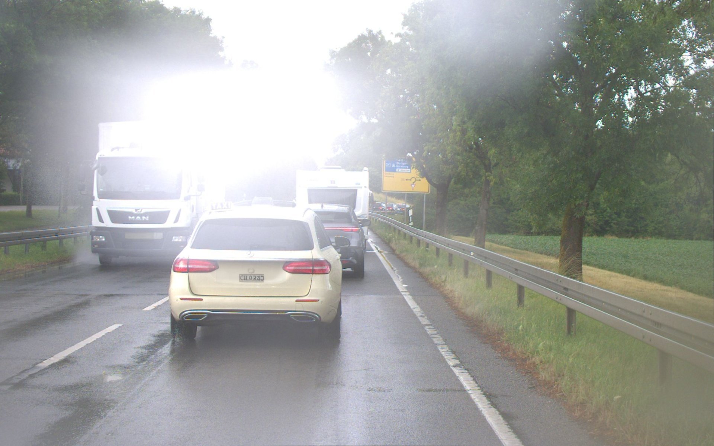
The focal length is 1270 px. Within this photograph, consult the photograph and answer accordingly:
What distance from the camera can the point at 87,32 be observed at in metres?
53.8

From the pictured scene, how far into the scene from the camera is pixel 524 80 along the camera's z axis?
2951cm

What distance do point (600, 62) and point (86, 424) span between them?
1958 centimetres

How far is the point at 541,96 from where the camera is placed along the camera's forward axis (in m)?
26.9

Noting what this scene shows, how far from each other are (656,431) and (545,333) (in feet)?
17.8

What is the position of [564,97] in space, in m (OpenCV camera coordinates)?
(5.02, -2.87, 30.50)

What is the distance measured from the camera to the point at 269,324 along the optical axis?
502 inches

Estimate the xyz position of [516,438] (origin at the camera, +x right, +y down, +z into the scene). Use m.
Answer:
(1.06, 1.43, 8.32)

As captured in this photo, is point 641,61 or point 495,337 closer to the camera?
point 495,337

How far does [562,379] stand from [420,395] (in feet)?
4.51

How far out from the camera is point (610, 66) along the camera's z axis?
26.1 metres

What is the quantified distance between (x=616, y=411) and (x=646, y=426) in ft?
2.36

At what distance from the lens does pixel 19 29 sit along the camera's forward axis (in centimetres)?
4682

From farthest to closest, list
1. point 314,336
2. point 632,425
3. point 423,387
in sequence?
point 314,336
point 423,387
point 632,425

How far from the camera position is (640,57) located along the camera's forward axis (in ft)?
87.7

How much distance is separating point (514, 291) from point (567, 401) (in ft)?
33.5

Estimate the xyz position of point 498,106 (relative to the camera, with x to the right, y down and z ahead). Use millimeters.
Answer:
(3431, -2653, 30326)

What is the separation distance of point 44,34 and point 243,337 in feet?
127

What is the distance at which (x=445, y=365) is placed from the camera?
39.4ft

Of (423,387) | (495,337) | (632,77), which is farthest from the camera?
(632,77)

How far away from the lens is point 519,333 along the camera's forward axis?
13.4 m

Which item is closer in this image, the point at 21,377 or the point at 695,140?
the point at 21,377

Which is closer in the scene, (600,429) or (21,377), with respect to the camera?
(600,429)
